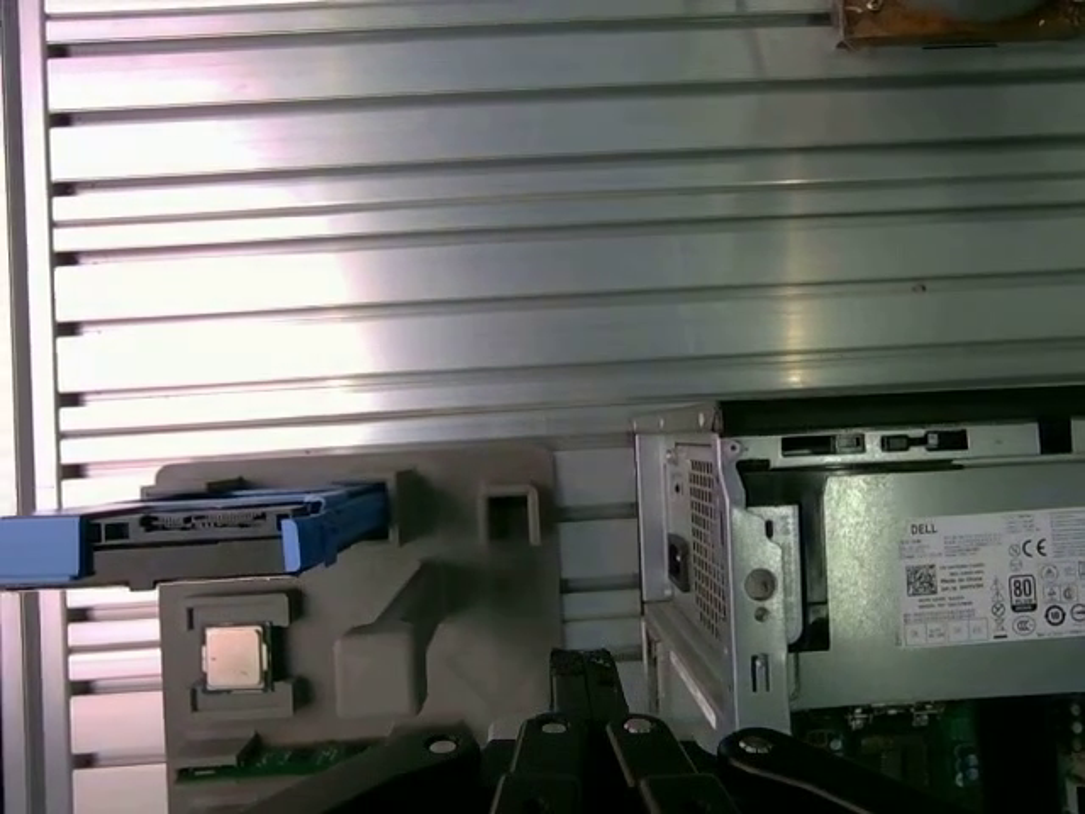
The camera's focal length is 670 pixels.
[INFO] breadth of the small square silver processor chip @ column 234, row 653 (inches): 1.3
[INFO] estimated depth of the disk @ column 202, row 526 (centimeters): 22.1
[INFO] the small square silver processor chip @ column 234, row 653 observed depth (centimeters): 34.8
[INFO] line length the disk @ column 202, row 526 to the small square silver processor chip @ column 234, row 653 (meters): 0.162
